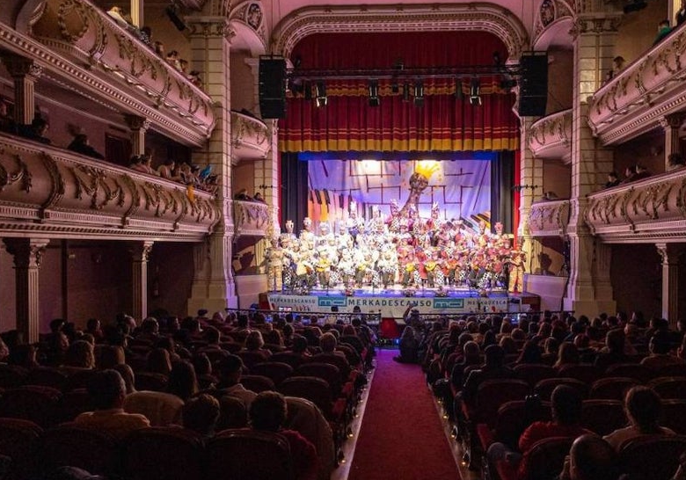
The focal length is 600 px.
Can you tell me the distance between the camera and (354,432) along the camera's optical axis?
6372mm

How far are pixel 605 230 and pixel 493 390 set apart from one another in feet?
35.0

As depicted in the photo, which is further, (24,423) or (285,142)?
(285,142)

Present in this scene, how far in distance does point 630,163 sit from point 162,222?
39.7 feet

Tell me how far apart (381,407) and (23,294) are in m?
5.20

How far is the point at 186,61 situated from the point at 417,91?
6.37 meters

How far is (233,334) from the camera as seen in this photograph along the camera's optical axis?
892 centimetres

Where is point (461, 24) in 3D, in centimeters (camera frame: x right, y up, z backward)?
(392, 711, -1993)

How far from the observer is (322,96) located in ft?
55.3

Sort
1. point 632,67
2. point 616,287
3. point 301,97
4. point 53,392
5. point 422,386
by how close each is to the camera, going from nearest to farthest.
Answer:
point 53,392, point 422,386, point 632,67, point 616,287, point 301,97

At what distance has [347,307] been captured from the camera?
50.5 feet

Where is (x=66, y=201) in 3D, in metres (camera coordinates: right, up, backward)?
(-3.88, 0.53, -8.61)

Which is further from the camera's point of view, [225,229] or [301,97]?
[301,97]

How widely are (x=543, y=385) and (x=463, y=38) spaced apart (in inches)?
702

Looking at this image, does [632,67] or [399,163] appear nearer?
[632,67]

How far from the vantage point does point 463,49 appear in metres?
20.4

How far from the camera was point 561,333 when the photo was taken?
830 centimetres

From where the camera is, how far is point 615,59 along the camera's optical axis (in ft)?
49.0

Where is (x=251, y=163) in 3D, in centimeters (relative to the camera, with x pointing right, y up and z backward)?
(-301, 251, -2016)

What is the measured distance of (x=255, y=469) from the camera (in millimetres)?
2991

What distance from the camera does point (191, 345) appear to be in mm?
7479

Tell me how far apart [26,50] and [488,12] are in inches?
580

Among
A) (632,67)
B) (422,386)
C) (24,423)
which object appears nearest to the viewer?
(24,423)
